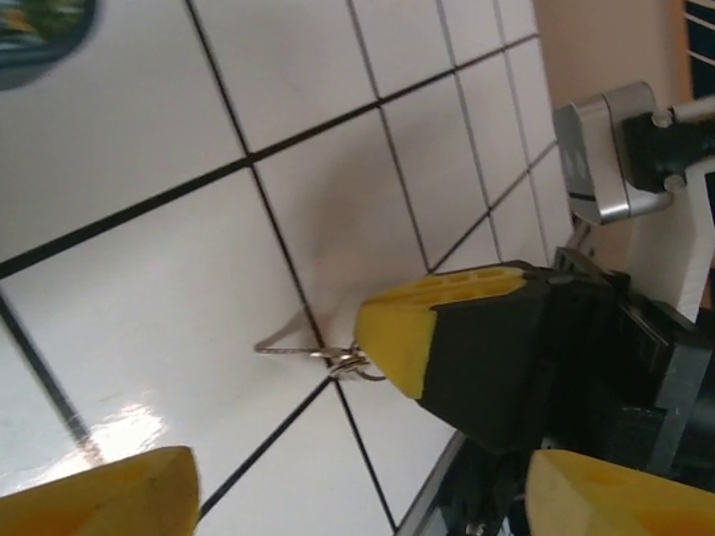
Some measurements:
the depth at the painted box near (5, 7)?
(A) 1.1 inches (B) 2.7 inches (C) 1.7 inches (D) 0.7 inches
B
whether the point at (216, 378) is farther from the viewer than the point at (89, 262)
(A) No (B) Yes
B
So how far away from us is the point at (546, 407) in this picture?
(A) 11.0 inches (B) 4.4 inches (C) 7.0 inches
C
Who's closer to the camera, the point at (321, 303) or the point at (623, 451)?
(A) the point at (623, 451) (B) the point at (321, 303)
A
